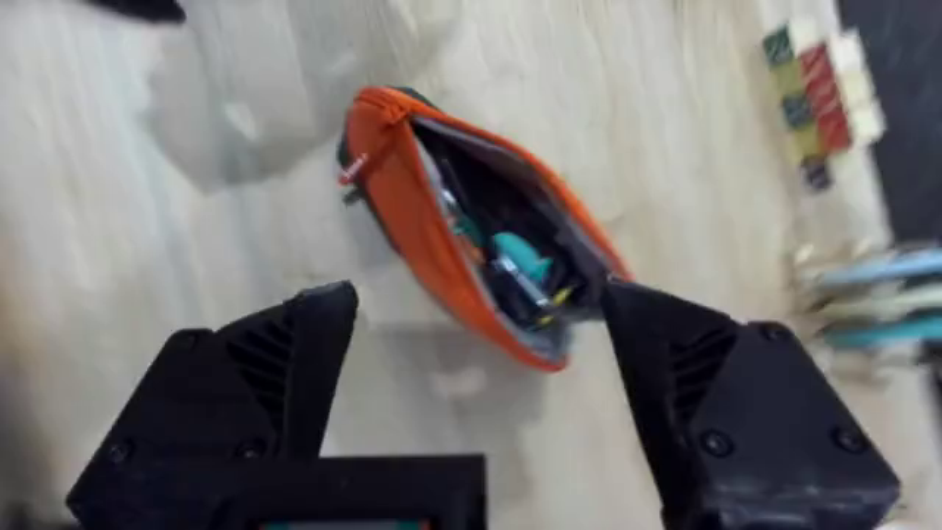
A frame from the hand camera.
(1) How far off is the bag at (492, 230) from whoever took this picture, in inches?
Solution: 15.4
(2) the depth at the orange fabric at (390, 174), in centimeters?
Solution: 33.9
